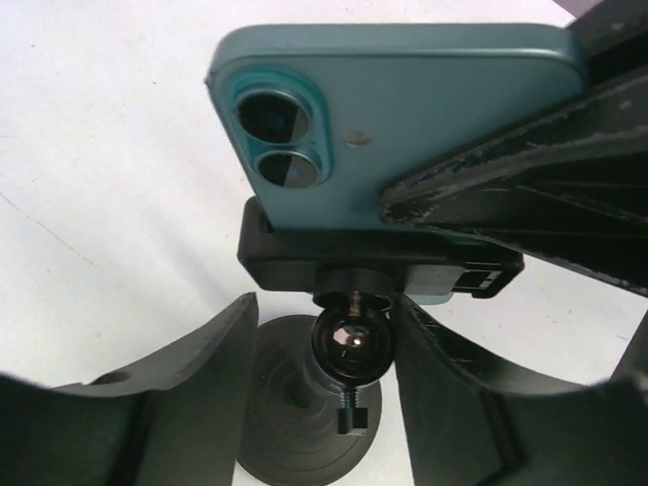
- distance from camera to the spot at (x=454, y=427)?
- ~0.074 m.
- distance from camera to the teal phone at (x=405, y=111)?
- ~0.080 m.
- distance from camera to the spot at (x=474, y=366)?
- ~0.079 m.
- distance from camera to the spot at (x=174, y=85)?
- ~0.365 m.
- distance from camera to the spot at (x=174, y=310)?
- ~0.284 m.
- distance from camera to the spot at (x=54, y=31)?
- ~0.363 m.
